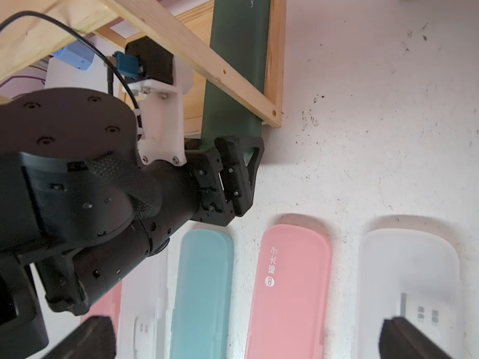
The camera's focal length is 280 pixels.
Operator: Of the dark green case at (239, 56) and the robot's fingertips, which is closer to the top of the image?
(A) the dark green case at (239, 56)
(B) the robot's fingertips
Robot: (A)
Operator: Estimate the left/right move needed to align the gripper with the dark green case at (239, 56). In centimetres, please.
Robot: Left 1.6 cm.
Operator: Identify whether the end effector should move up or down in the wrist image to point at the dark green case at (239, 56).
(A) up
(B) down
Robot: (A)
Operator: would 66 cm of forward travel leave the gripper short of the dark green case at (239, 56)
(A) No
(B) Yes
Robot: (A)
